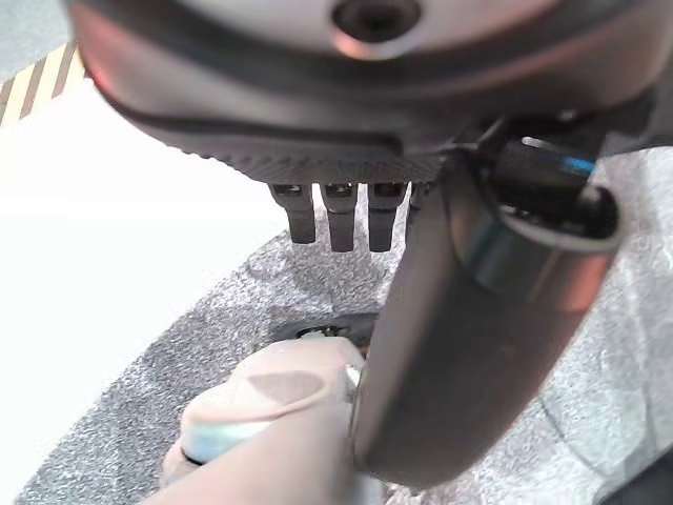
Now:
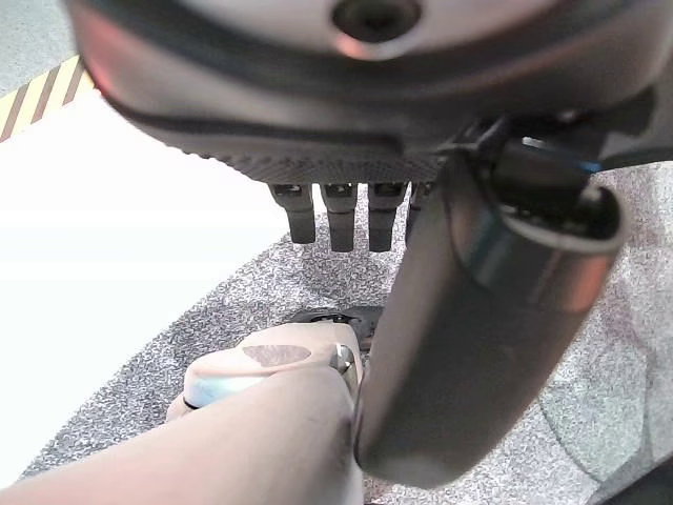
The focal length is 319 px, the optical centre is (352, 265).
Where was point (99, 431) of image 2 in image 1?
[83, 463]
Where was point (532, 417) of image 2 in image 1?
[534, 415]
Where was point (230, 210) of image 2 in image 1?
[207, 221]
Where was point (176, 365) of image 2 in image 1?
[158, 389]
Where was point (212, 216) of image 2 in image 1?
[188, 228]
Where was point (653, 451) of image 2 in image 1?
[657, 441]
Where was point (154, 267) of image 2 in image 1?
[128, 287]
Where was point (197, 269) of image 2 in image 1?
[174, 286]
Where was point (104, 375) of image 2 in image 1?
[83, 404]
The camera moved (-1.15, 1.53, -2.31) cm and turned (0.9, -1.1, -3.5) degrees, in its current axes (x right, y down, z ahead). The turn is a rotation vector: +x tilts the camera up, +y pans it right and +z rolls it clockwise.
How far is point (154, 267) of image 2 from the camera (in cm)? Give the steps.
Same point in image 1: (128, 287)
Lens distortion: small
With the camera's turn undone = (128, 287) rotated by (-0.9, 1.1, 3.5) degrees = (136, 278)
Disparity in x = 136 − 154 = -18 px
Pixels from centre = 136 − 352 = -216 px
Depth = (focal length × move right − pixels from centre × move ahead) ÷ disparity = (319 × (-1.15) − (-216) × (-2.31)) ÷ (-18) = (-366.85 − 498.96) ÷ (-18) = -865.81 ÷ (-18) = 48.1 cm
